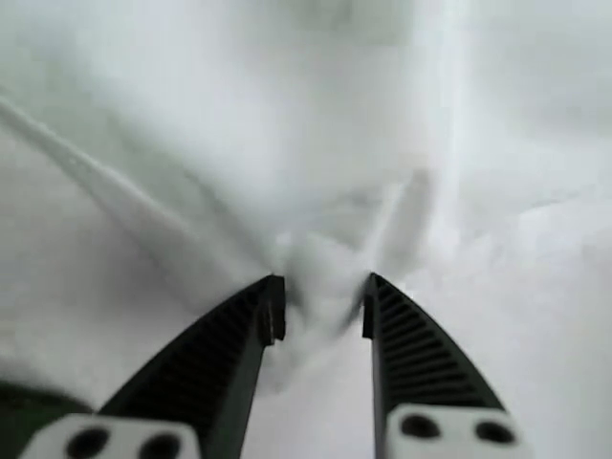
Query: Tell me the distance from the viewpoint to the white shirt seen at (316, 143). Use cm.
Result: Around 11.0 cm.
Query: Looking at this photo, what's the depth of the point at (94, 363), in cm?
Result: Around 14.2 cm.
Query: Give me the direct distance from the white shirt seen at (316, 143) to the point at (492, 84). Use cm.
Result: Around 4.5 cm.
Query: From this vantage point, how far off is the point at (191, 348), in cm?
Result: Around 9.7 cm.
